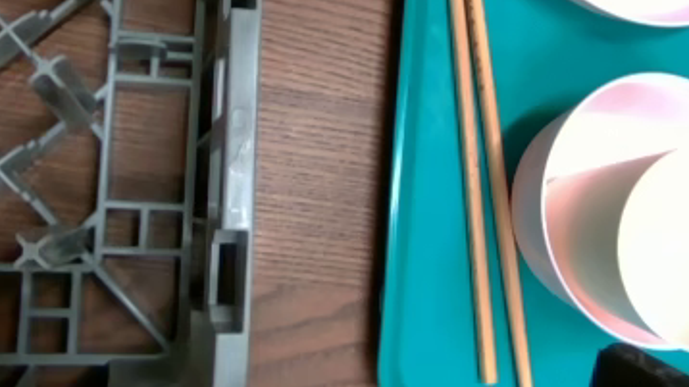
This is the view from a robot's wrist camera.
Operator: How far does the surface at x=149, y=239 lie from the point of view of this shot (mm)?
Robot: 256
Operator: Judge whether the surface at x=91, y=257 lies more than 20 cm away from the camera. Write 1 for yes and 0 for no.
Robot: 1
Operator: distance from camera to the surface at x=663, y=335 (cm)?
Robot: 23.5
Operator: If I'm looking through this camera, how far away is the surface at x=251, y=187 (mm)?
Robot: 181
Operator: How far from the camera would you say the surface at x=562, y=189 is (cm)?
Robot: 28.1
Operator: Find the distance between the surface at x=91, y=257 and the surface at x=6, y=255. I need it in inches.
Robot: 1.5
